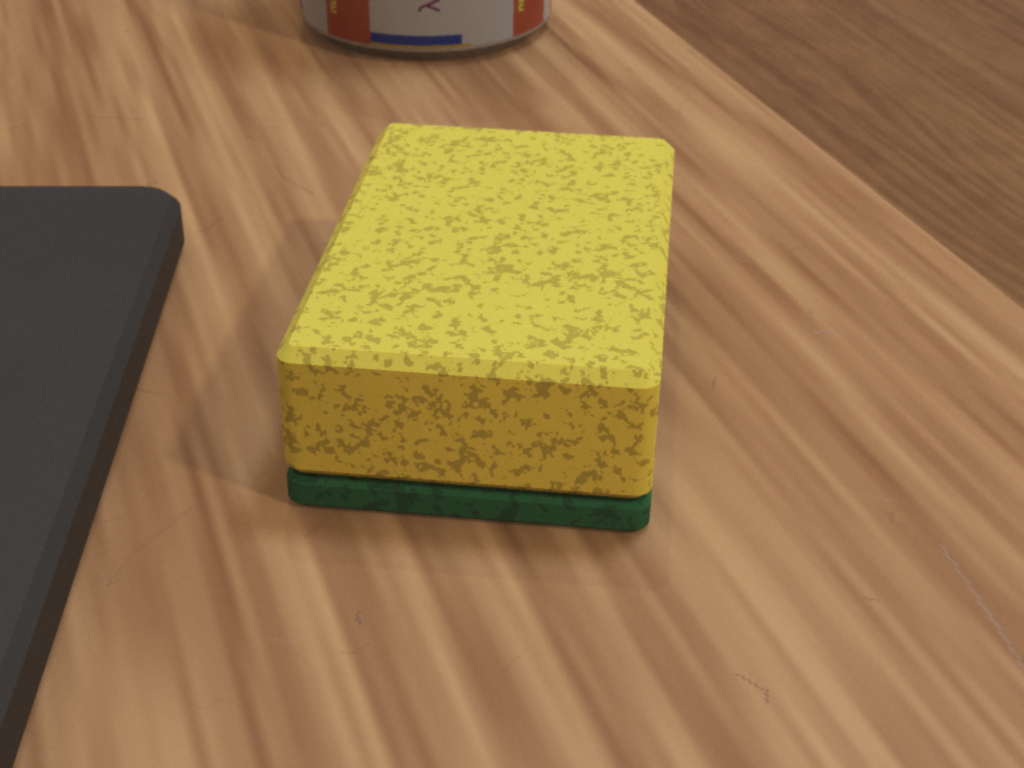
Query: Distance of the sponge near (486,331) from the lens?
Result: Roughly 9.4 inches from the viewpoint.
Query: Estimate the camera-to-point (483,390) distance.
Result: The depth is 9.2 inches.
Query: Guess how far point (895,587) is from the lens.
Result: Point (895,587) sits about 9.3 inches away.
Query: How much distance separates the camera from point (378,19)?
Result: About 16.3 inches from the camera.
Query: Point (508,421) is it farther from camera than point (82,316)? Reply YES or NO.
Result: NO
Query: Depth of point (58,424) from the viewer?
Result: 9.8 inches, roughly.
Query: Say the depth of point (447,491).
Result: About 9.7 inches.
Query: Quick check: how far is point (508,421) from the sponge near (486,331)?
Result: Looks like 0.6 inches.
